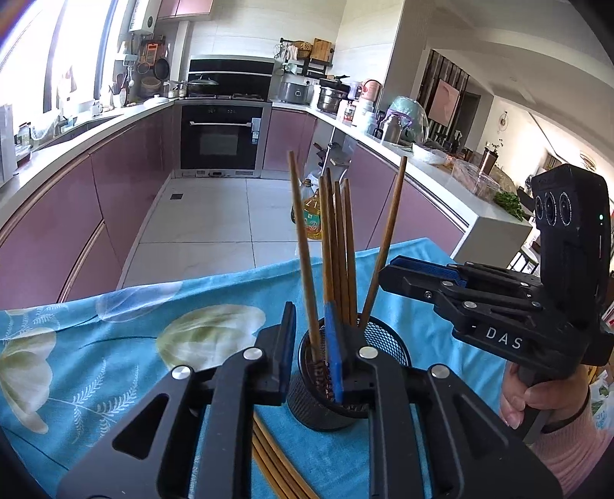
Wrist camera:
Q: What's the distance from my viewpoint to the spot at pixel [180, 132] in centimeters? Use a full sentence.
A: The camera sees the spot at pixel [180, 132] at a depth of 177.3 cm.
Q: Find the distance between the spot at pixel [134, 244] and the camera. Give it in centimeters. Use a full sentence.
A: The estimated depth of the spot at pixel [134, 244] from the camera is 118.9 cm.
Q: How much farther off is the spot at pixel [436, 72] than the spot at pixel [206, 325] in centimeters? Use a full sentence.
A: The difference in camera distance, the spot at pixel [436, 72] minus the spot at pixel [206, 325], is 218.8 cm.
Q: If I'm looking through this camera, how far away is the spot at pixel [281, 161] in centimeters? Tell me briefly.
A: The spot at pixel [281, 161] sits 228.5 cm from the camera.
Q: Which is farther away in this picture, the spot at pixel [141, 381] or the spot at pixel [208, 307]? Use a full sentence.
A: For the spot at pixel [141, 381] versus the spot at pixel [208, 307], the deeper object is the spot at pixel [208, 307].
